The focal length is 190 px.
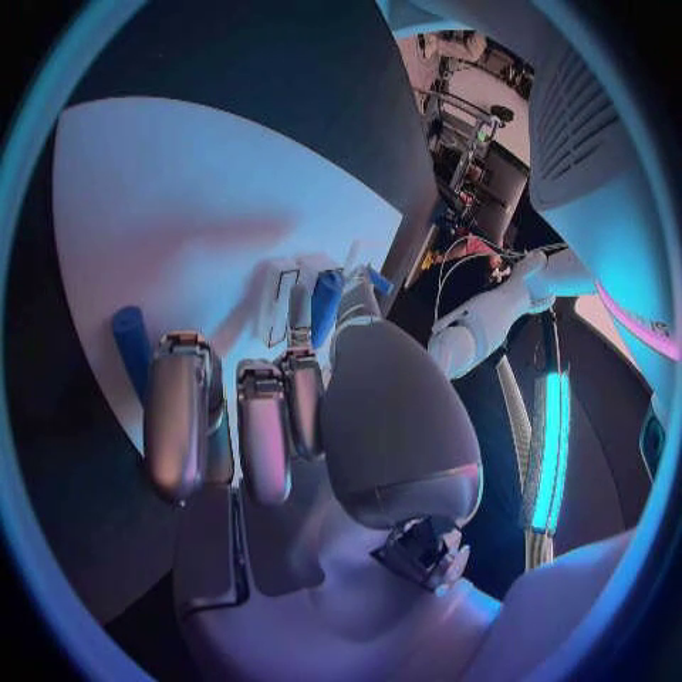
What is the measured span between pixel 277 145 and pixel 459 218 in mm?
643

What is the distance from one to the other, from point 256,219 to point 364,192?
12.7 centimetres

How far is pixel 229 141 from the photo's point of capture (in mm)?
62

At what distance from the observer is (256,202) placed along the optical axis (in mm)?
92

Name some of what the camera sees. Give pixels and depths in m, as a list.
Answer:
- board [185,215]: 0.063 m

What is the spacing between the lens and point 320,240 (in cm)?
15.9

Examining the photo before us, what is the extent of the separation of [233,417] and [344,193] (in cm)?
20.1

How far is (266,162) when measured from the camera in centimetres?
8.3

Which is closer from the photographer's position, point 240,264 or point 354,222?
point 240,264

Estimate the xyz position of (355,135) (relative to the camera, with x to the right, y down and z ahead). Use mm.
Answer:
(16, -134, 123)

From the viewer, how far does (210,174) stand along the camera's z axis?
0.209ft

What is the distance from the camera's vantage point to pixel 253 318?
13.7 centimetres

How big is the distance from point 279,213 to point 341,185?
0.220ft

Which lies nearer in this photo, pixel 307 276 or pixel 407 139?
pixel 307 276

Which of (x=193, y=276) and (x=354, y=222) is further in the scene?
(x=354, y=222)

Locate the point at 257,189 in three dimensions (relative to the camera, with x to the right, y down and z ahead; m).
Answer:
(-0.043, -0.066, 0.089)

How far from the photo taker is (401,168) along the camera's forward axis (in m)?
0.215

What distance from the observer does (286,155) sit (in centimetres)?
9.0
